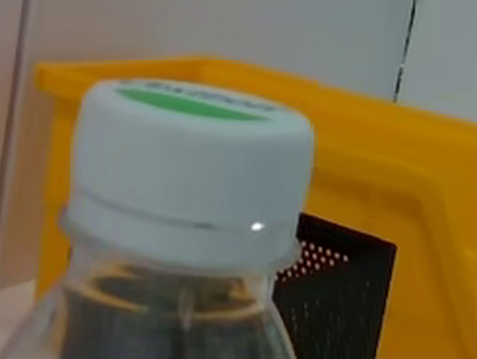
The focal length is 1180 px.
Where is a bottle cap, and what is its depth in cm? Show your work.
Position in the image: (192, 173)
Endpoints: (75, 157), (304, 196)
Apparent span = sqrt((304 - 75)^2 + (196 - 157)^2) = 232 px
Real span: about 3.0 cm
Distance from the camera = focal length * real span / apparent span = 1180 * 3.0 / 232 = 15.3 cm
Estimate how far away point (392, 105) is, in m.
0.573
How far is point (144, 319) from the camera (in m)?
0.152
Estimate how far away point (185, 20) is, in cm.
64.9
